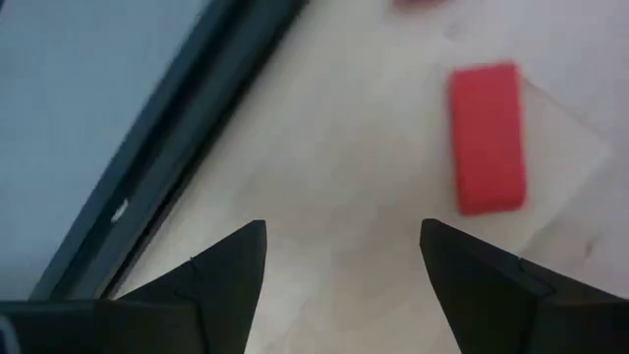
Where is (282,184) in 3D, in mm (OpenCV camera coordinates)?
(-12, 2, 115)

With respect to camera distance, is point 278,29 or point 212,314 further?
point 278,29

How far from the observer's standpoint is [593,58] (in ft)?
0.325

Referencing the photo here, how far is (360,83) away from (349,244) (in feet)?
0.186

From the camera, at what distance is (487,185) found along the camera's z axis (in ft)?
0.333

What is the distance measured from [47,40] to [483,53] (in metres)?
0.152

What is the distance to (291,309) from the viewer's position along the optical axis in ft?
0.396

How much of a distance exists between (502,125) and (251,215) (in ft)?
0.293

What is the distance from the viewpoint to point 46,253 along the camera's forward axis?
0.116 m

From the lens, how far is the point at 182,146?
10.7 centimetres

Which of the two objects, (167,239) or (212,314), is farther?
(167,239)

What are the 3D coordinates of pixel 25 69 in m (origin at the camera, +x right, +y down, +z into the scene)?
(-0.108, -0.041, 0.117)

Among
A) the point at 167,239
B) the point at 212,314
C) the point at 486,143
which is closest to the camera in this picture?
the point at 212,314

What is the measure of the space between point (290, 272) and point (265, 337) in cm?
2.9

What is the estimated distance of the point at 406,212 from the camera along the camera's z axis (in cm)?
11.1

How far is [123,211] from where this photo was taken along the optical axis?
10.3 cm

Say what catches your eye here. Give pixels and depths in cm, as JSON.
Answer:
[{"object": "red eraser", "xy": [485, 138], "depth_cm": 9.9}]

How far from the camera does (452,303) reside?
0.087 metres
